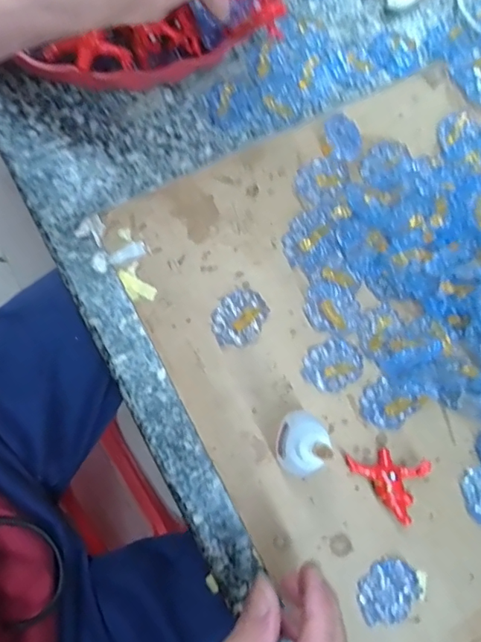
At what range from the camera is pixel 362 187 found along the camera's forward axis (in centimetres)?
33.2

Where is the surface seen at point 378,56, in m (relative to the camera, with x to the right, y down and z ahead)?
(0.104, -0.199, 0.367)

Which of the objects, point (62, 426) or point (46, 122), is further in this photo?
point (62, 426)

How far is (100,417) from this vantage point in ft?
1.55

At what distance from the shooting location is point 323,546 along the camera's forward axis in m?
0.29

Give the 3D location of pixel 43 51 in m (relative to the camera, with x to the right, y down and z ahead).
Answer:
(-0.114, -0.156, 0.283)

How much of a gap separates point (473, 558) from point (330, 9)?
39.7cm

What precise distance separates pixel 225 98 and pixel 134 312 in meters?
0.16

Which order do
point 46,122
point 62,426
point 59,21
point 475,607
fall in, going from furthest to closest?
point 62,426 > point 46,122 > point 475,607 > point 59,21

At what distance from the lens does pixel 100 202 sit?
1.066 feet

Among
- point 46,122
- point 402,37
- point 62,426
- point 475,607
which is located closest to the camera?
point 475,607

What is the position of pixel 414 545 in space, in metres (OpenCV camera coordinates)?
(0.106, 0.136, 0.296)

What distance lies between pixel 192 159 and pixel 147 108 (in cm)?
5.0

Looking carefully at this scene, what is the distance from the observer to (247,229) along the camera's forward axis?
326 mm

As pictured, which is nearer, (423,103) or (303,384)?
(303,384)

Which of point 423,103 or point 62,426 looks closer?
point 423,103

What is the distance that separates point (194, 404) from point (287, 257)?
0.11m

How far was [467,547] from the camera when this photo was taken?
0.30 m

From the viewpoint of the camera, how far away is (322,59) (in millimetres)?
360

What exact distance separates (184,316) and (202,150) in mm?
120

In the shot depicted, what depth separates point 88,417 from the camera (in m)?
0.46

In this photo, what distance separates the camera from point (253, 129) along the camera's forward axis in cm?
34.7

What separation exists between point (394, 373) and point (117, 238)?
198 mm
